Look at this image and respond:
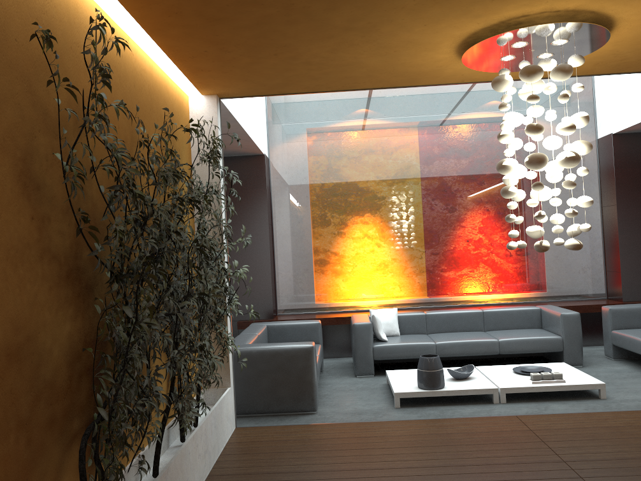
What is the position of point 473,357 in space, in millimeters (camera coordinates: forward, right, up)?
(7475, 2025, -1549)

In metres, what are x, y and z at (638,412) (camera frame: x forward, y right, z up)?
(4.91, 2.76, -1.49)

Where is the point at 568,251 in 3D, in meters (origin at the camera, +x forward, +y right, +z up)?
(8.52, 3.73, -0.17)

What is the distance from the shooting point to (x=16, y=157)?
7.43 ft

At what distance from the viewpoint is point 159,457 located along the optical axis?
133 inches

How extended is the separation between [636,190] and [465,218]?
239 centimetres

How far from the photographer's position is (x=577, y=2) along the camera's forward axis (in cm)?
347

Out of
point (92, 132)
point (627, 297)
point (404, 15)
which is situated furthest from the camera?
point (627, 297)

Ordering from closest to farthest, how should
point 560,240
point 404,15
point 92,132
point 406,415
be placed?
point 92,132
point 404,15
point 560,240
point 406,415

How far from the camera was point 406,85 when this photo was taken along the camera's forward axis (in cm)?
507

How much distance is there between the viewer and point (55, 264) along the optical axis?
253cm

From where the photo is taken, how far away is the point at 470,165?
8.59m

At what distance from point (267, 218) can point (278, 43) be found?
4.47m

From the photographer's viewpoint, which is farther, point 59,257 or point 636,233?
point 636,233

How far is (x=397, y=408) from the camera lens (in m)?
5.45

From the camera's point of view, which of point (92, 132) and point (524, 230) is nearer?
point (92, 132)

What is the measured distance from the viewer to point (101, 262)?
106 inches

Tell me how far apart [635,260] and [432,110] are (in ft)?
11.9

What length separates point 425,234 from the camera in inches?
338

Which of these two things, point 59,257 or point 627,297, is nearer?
point 59,257

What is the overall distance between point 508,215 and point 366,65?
1.61 metres

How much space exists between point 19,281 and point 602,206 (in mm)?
8291

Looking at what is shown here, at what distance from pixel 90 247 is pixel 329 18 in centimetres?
201
